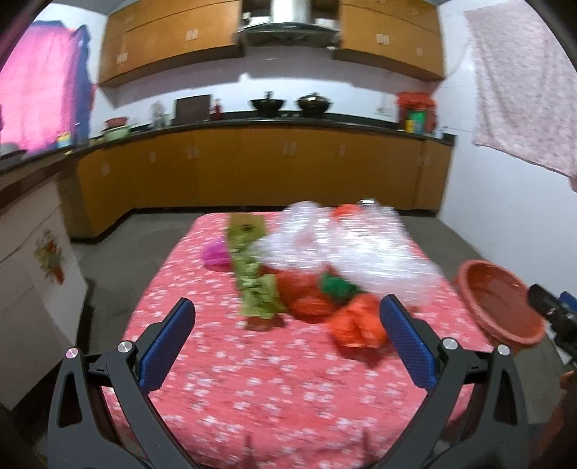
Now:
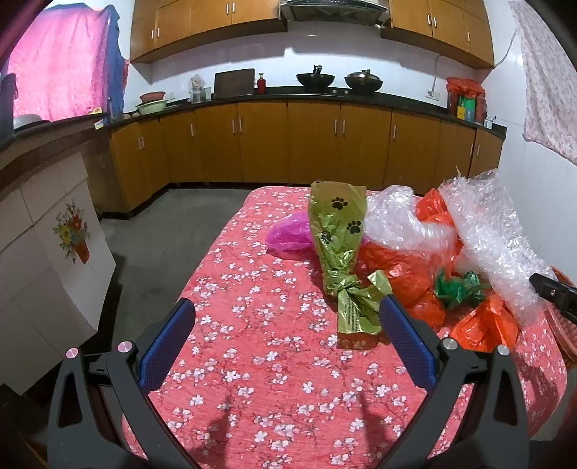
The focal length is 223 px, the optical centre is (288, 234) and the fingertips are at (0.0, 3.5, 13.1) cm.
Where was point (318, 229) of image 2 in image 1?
[231, 247]
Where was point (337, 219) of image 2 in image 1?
[248, 238]
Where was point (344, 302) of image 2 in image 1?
[248, 297]
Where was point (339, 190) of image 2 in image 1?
[246, 217]
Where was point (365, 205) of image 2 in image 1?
[264, 228]
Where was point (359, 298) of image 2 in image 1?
[259, 294]
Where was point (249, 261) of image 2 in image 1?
[190, 273]
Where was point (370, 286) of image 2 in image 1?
[264, 285]
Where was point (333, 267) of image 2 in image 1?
[242, 274]
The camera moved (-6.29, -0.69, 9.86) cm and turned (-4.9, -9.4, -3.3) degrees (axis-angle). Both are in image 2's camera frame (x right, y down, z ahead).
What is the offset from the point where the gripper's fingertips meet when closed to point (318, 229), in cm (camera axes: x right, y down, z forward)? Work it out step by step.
Match in image 1: (231, 247)
Lens distortion: small
With the camera's turn undone = (231, 247) rotated by (4.9, 9.4, 3.3) degrees = (269, 226)
Disparity in x = 269 - 318 = -49 px
Pixels from centre = 269 - 288 = -19 px
Depth = (focal length · move right - pixels from centre · move ahead) / disparity = (223 · (-6.29) - (-19) · 9.86) / (-49) = (-1402.67 - (-187.34)) / (-49) = -1215.33 / (-49) = 24.8 cm
Right of the camera = (x - centre x) · depth / focal length = (318 - 288) · 24.8 / 223 = 3.3 cm
Down from the camera = (y - centre y) · depth / focal length = (229 - 234) · 24.8 / 223 = -0.6 cm
Offset = (right, down, depth) - fingertips = (3.3, -0.6, 24.8) - (0.0, 3.5, 13.1) = (3.3, -4.1, 11.7) cm
Between the fingers? no
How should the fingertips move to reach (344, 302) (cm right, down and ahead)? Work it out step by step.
Match in image 1: (248, 297)
Lens distortion: too large to triangulate
Depth by eye ≈ 20.1 cm
Right of the camera ≈ 5.4 cm
Down from the camera ≈ 6.5 cm
Offset = (right, down, depth) - fingertips = (5.4, 6.5, 20.1) - (0.0, 3.5, 13.1) = (5.4, 3.0, 7.0) cm
Between the fingers? no
